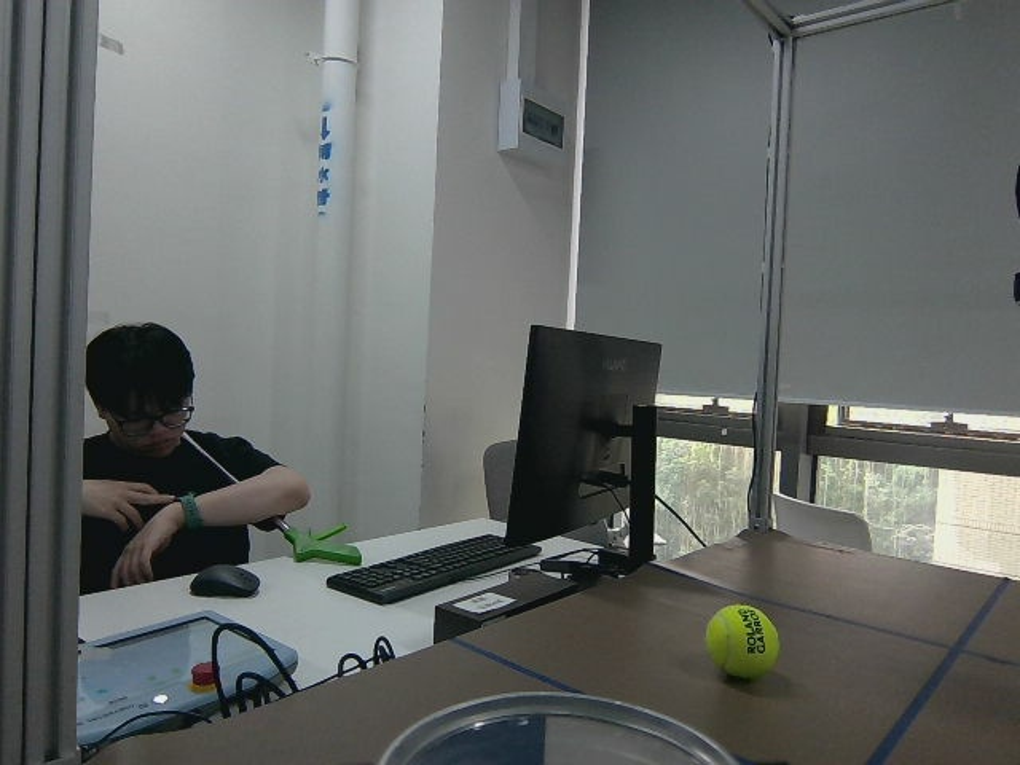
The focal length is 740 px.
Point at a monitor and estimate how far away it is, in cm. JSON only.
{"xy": [585, 381], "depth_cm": 118.6}
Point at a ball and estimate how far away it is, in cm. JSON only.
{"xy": [741, 638], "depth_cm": 69.7}
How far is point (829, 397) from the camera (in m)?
2.533
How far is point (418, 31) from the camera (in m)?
2.524
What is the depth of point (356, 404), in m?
2.647
